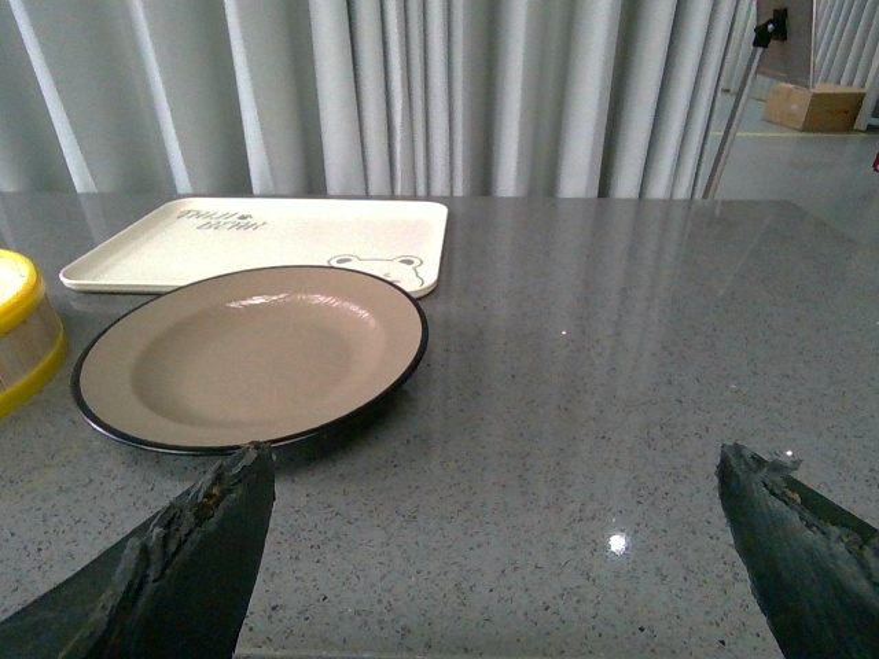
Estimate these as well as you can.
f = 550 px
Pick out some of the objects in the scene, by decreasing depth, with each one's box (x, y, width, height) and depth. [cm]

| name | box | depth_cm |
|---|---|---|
| white curtain | [0, 0, 736, 198] | 74.5 |
| cream rectangular tray | [60, 198, 388, 99] | 64.2 |
| beige plate | [71, 266, 356, 187] | 39.6 |
| yellow lidded jar | [0, 248, 67, 169] | 38.9 |

